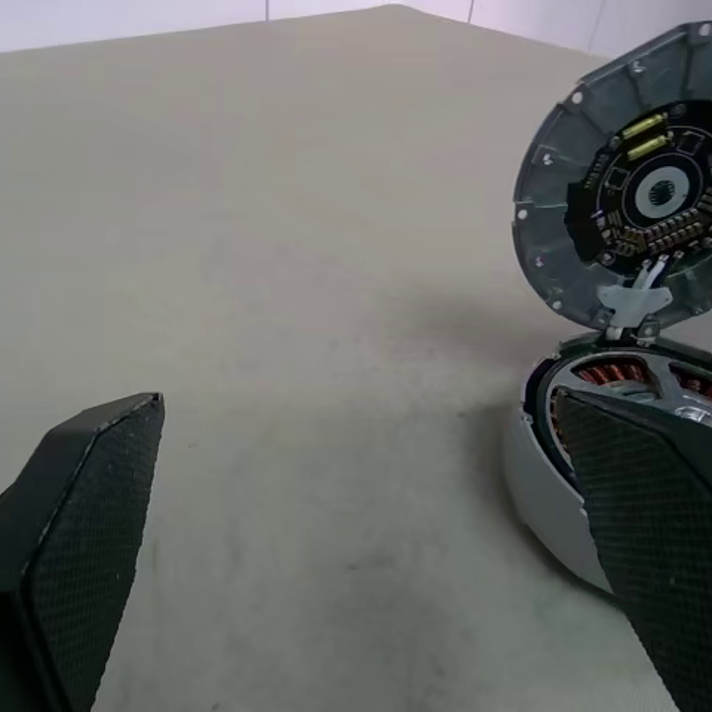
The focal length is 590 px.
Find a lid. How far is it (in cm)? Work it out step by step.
Location: (643, 193)
Edge pixels: (641, 46), (641, 335)
Apparent size = 335 − 46 = 289 px
Physical size ≈ 8.5 cm
Distance = focal length × physical size / apparent size = 590 × 8.5 / 289 = 17.4 cm
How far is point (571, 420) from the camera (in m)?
0.101
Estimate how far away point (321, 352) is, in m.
0.221
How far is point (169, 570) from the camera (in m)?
0.151
